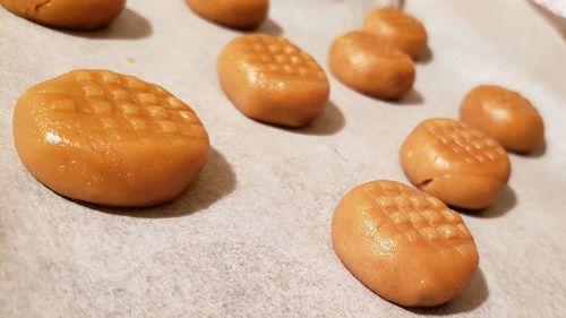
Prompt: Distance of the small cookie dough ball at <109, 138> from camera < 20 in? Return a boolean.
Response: True

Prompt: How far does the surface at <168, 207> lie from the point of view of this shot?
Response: 8.0 in.

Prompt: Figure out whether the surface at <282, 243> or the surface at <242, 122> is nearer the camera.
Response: The surface at <282, 243>.

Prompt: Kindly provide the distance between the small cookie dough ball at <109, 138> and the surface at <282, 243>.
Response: 1.8 in.

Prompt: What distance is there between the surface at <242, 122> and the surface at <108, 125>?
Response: 2.1 in.

